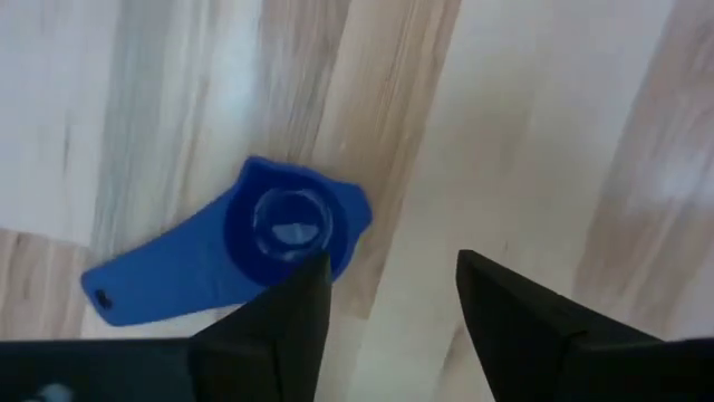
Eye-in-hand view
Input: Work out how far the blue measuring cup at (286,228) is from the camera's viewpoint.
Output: 148 millimetres
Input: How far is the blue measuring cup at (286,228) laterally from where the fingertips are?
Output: left by 41 millimetres
